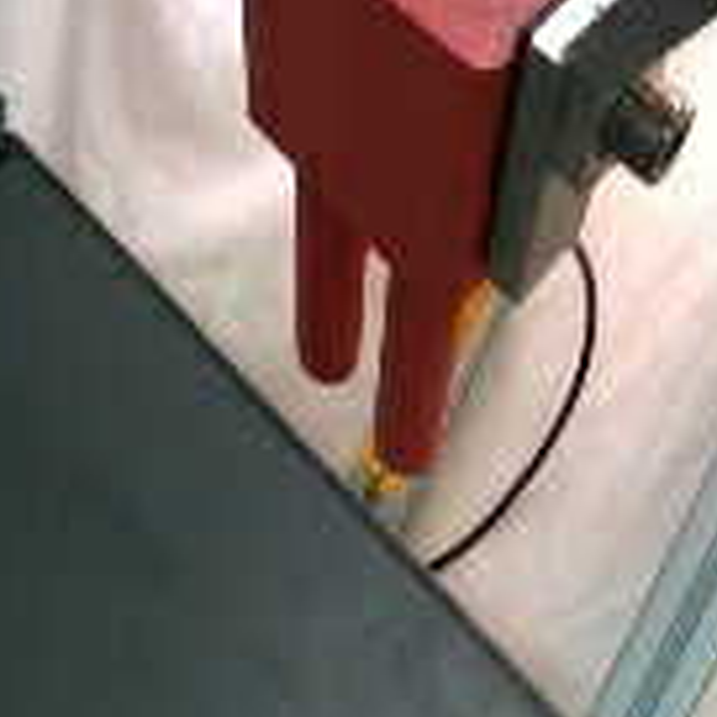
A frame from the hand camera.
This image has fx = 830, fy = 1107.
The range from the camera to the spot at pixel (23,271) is 0.537m.
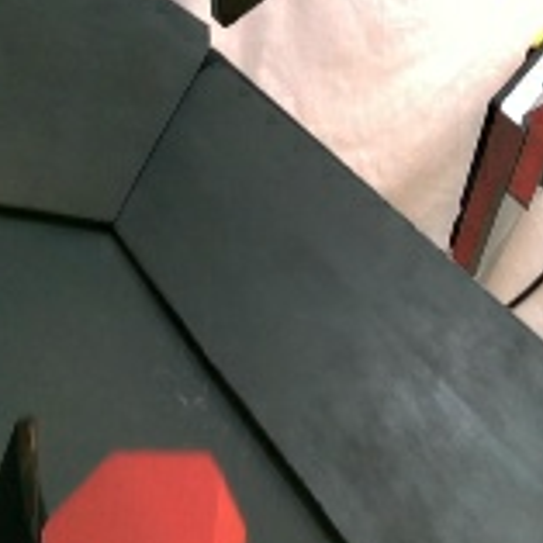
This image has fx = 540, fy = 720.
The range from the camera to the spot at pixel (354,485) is 0.380m.
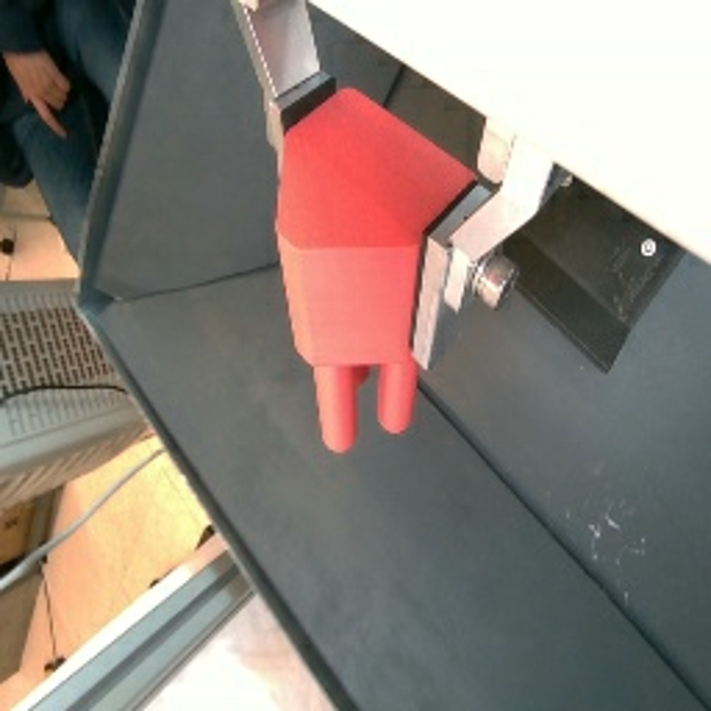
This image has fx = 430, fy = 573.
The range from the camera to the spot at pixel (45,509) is 2.276m.
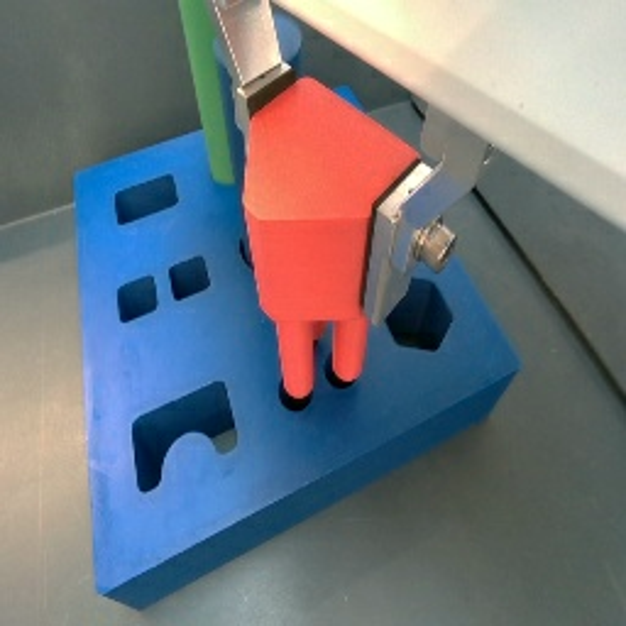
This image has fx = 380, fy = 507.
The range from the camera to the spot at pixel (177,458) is 0.190m.
